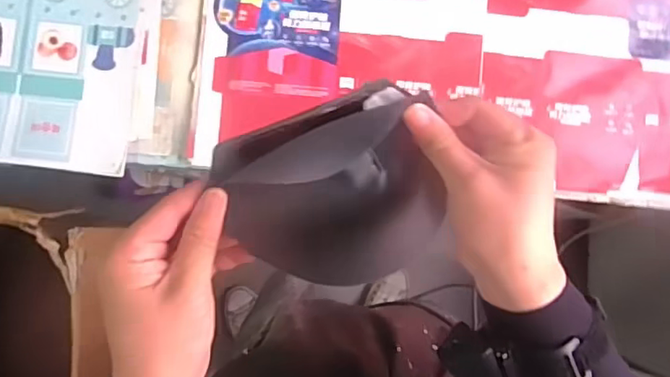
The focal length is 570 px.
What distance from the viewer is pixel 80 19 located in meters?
0.791

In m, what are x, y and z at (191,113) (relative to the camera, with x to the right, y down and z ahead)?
(-0.198, -0.104, 0.790)

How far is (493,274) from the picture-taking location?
1.151ft

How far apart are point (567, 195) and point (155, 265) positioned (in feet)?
2.100

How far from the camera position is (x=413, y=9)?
81.7 cm

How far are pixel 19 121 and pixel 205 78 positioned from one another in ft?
0.825

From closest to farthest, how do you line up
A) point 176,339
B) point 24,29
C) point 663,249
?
point 176,339
point 24,29
point 663,249

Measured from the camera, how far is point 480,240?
1.143ft

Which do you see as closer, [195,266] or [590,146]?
[195,266]

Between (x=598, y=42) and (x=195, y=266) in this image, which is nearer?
(x=195, y=266)

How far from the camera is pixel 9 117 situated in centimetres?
76.7

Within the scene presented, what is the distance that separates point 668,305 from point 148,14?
1.439m

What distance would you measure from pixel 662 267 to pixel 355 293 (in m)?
0.808

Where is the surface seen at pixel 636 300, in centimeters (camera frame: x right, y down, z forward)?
(84.0, 31.1, 158.6)

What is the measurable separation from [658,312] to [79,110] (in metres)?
1.492

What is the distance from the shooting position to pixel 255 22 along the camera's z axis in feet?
2.612

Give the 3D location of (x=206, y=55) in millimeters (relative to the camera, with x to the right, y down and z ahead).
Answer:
(-178, -183, 791)

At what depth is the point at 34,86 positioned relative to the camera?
77.7 centimetres

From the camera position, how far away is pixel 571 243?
67.91 inches

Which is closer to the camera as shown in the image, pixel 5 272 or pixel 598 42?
pixel 598 42

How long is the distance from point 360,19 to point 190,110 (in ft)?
0.887

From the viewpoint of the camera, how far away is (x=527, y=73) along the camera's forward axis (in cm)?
81.8

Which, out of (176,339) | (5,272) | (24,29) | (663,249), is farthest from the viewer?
(663,249)
